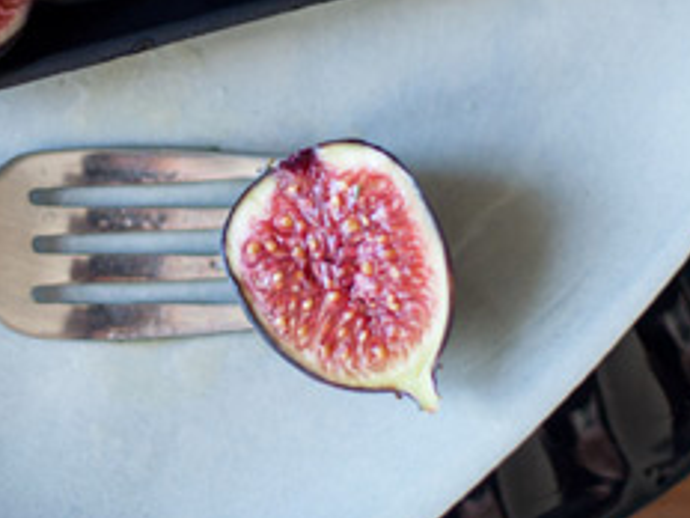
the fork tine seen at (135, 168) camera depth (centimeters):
28.9
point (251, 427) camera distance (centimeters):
29.5
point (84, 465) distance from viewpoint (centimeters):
29.3
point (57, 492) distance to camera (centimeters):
29.3
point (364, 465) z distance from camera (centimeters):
29.3
